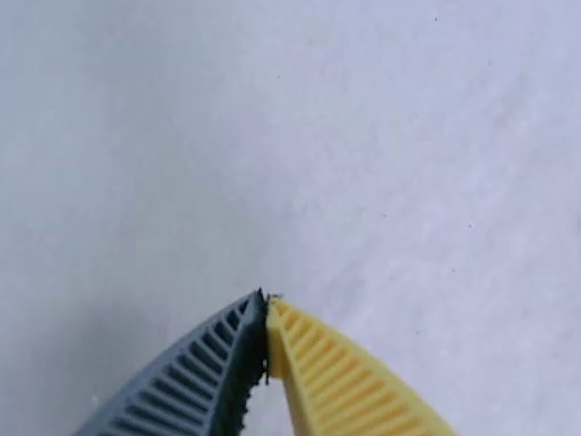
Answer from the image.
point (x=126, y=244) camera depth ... 191 millimetres
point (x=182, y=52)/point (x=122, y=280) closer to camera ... point (x=122, y=280)
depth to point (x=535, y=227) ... 189 millimetres
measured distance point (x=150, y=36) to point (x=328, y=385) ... 178 millimetres
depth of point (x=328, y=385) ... 99 millimetres
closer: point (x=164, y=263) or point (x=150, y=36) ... point (x=164, y=263)
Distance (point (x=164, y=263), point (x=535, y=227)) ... 137 millimetres
